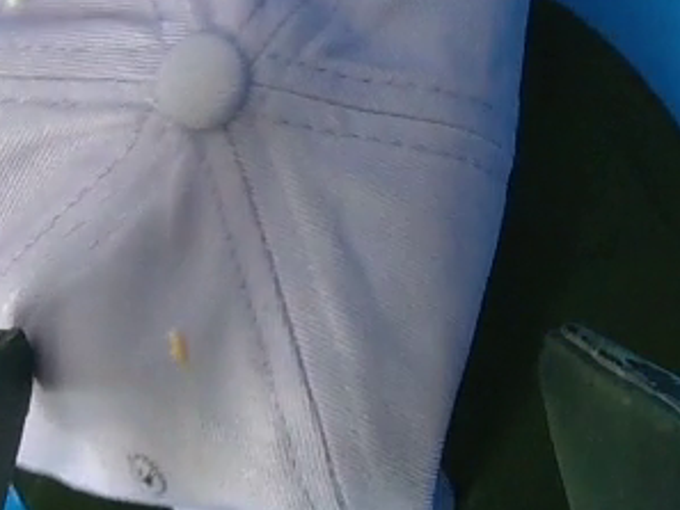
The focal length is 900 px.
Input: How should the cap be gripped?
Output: Gently, by a fold of fabric
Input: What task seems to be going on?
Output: The gripper seems to be reaching for or handling a cap.
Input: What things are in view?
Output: A pale cap with a button on top, a dark round shape behind it, dark gripper fingers and some bright blue areas.
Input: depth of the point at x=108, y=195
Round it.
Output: 15 centimetres
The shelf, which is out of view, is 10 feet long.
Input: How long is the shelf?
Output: 10 feet
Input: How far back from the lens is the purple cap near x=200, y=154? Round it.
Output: 15 centimetres
